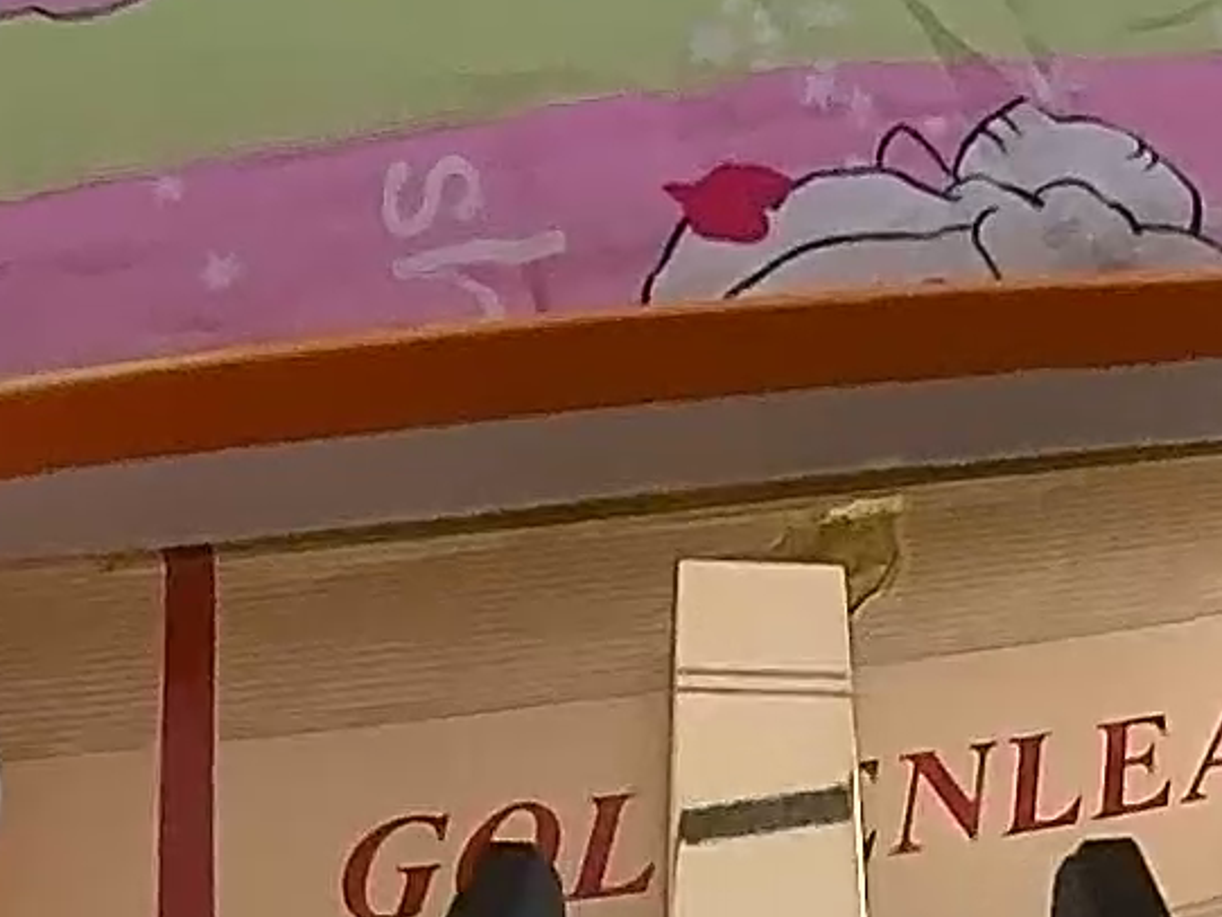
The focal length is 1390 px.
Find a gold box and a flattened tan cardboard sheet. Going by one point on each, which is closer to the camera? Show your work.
Gold box: at (769, 863), depth ≈ 12.2 cm
Flattened tan cardboard sheet: at (1062, 750), depth ≈ 15.2 cm
Depths: 12.2 < 15.2
Closer: gold box
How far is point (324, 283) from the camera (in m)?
0.181
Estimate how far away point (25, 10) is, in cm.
21.1
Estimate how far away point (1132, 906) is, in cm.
10.8
